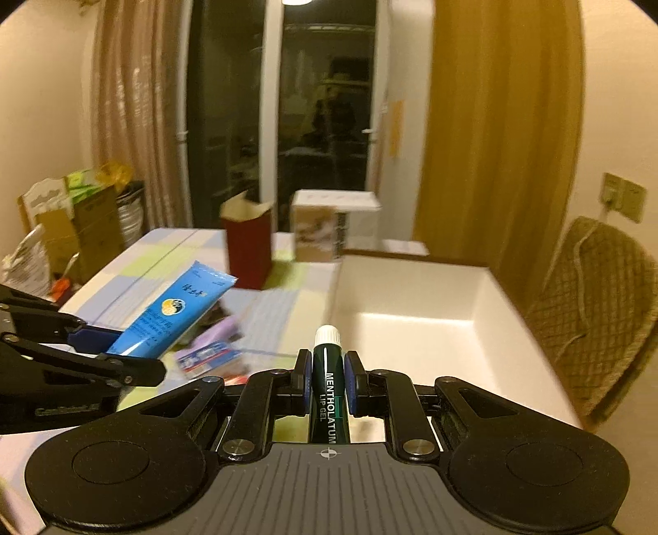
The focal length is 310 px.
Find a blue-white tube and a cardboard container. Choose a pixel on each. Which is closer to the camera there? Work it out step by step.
Blue-white tube: pixel (200, 287), depth ≈ 22.3 cm
Cardboard container: pixel (330, 222), depth ≈ 64.6 cm
Depths: 22.3 < 64.6
Closer to the camera: blue-white tube
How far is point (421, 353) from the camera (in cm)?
44.7
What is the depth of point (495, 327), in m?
0.41
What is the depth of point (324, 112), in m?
1.65
